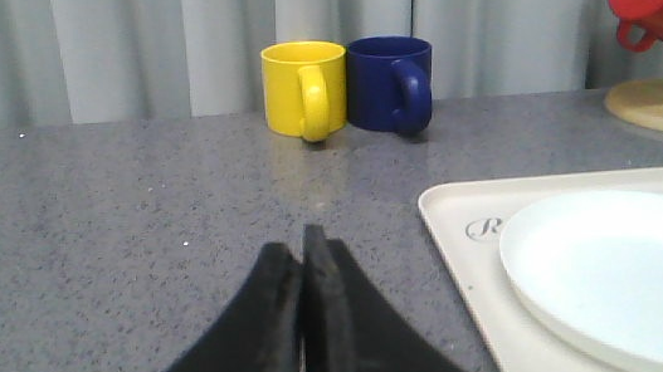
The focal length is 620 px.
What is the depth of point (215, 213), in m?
0.49
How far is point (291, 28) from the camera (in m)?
0.68
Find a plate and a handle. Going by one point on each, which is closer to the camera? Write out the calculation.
Plate: at (603, 264), depth: about 39.7 cm
Handle: at (413, 116), depth: about 58.5 cm
Compare the depths: 39.7 < 58.5
Closer to the camera: plate
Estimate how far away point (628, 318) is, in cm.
34.9
